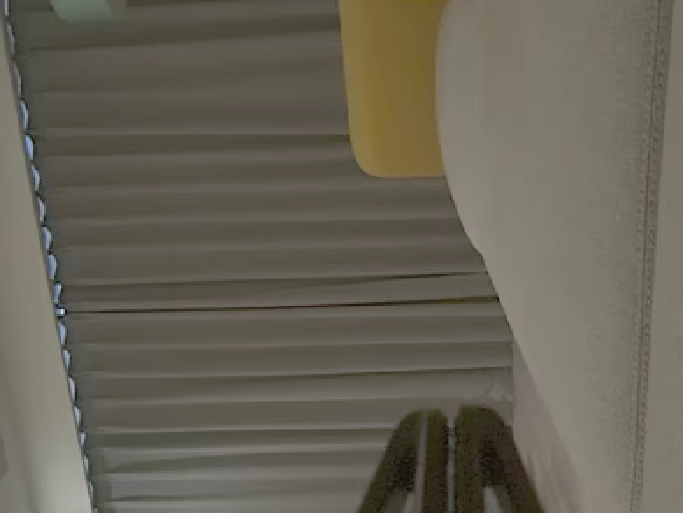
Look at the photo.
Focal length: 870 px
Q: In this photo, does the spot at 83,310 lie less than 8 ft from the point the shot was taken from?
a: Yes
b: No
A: b: No
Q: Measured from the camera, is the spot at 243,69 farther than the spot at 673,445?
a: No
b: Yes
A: b: Yes
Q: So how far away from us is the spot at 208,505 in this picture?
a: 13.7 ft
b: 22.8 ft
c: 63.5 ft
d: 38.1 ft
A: a: 13.7 ft
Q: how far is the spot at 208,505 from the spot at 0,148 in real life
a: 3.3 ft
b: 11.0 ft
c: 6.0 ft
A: c: 6.0 ft
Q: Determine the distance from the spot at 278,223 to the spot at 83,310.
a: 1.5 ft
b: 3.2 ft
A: b: 3.2 ft
